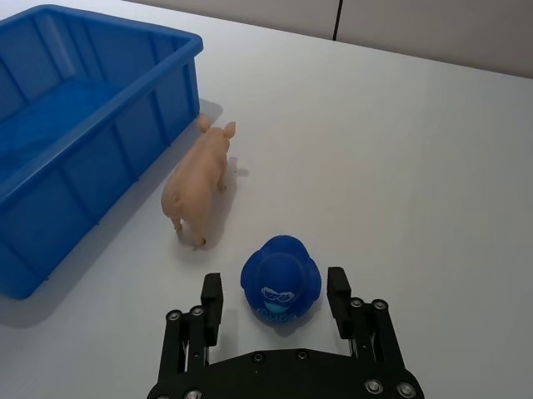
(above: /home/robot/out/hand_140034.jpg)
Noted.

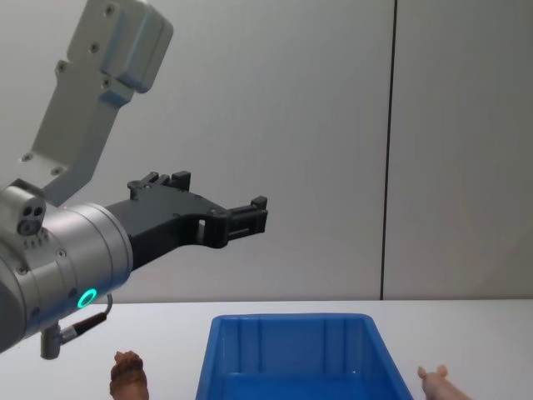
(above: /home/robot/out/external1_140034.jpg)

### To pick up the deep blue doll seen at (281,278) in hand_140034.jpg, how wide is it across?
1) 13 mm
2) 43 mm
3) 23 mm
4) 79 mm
2

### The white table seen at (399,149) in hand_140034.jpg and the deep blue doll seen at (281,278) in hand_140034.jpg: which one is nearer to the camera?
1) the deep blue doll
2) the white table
1

